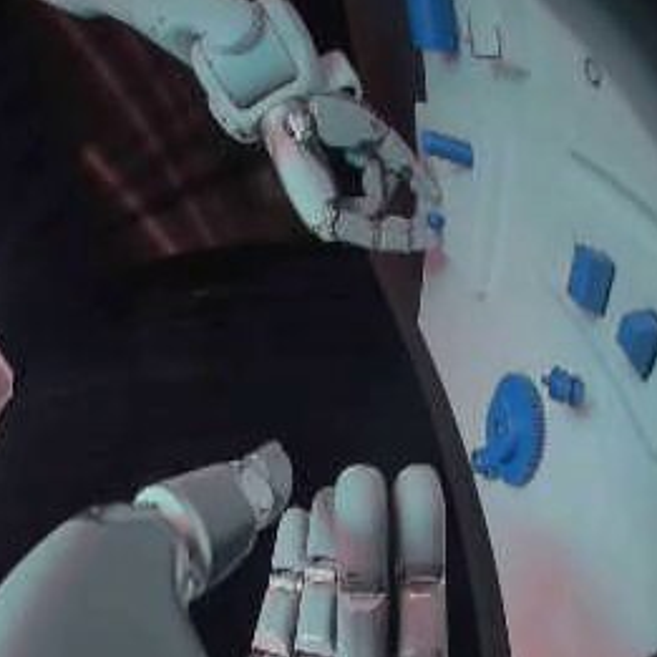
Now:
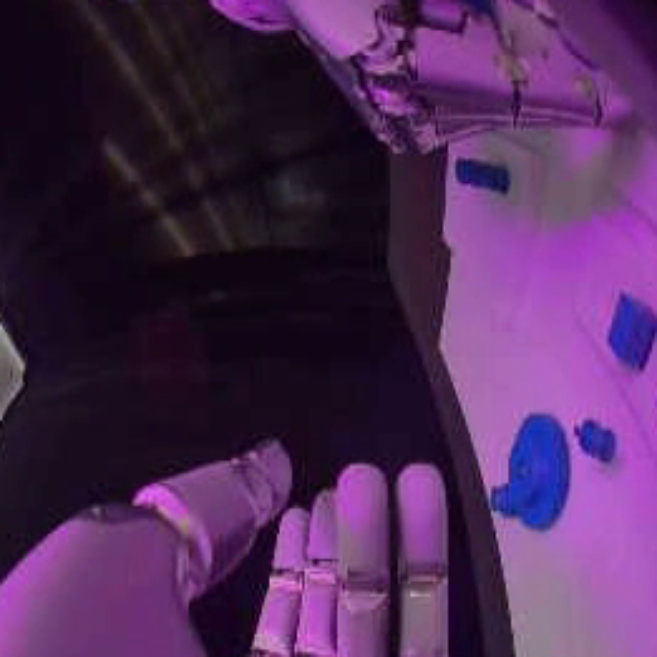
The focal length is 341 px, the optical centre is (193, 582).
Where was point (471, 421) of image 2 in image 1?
[451, 394]
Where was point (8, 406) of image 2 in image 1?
out of view
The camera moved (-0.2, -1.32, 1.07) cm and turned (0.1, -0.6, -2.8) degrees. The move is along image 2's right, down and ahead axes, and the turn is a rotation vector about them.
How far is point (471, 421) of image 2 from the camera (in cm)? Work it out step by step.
Match in image 1: (451, 394)
Lens distortion: too large to triangulate
Depth ≈ 26.0 cm
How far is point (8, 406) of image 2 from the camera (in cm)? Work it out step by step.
Match in image 1: out of view, so can't triangulate
Depth ≈ 133.8 cm
